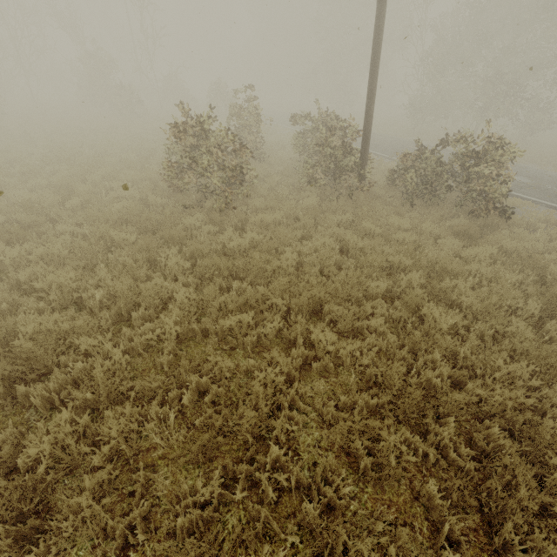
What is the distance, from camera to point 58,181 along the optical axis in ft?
29.6

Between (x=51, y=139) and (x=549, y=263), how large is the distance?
20.7 meters

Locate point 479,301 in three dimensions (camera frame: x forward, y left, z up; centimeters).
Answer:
(540, -389, -45)

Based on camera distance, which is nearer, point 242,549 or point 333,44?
point 242,549

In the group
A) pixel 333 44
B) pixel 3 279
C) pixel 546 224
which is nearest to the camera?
pixel 3 279

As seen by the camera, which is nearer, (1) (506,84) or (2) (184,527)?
(2) (184,527)

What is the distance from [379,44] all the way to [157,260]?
818 centimetres

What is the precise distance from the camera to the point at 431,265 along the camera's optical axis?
21.8 feet

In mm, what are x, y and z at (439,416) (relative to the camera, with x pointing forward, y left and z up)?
(3902, -2262, -1933)

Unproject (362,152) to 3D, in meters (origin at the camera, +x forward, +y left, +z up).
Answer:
(9.40, -2.83, 4.24)

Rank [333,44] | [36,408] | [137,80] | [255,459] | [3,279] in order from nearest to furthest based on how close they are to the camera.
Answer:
[255,459] < [36,408] < [3,279] < [333,44] < [137,80]

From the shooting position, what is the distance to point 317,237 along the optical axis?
7.60 m

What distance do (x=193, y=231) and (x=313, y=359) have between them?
15.6 ft

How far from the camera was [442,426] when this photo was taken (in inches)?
137

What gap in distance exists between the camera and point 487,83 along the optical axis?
780 inches

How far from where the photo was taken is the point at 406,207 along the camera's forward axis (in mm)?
9742

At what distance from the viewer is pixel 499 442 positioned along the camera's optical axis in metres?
3.38

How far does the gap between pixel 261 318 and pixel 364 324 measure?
188 centimetres

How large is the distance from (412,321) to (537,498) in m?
2.88

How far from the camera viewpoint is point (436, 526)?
2939mm

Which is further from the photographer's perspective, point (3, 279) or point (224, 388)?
point (3, 279)

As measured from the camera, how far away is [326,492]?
9.50 feet
